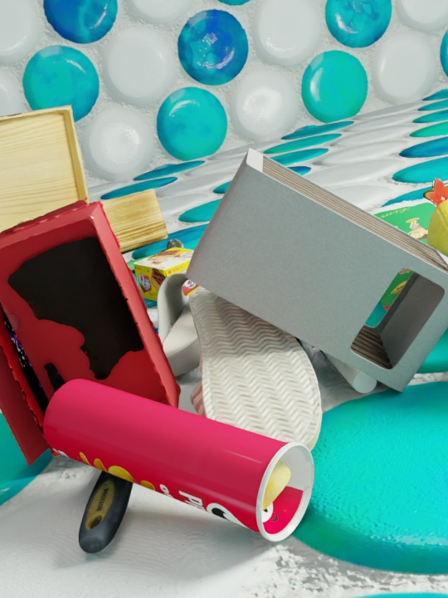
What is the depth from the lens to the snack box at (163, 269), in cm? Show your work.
Edges: (133, 273), (193, 250)
Physical size across the line of sight ≈ 9.9 cm
Apparent size = √((193 - 133)² + (273 - 250)²) = 64 px
Focal length ≈ 760 px
Depth = focal length × physical size / apparent size = 760 × 9.9 / 64 = 117.6 cm
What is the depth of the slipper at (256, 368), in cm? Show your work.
Edges: (196, 290), (312, 448)
Physical size across the line of sight ≈ 18.6 cm
Apparent size = √((312 - 196)² + (448 - 290)²) = 196 px
Depth = focal length × physical size / apparent size = 760 × 18.6 / 196 = 72.1 cm
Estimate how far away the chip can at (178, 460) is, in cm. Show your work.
Edges: (46, 412), (309, 501)
Physical size across the line of sight ≈ 21.7 cm
Apparent size = √((309 - 46)² + (501 - 412)²) = 278 px
Depth = focal length × physical size / apparent size = 760 × 21.7 / 278 = 59.3 cm
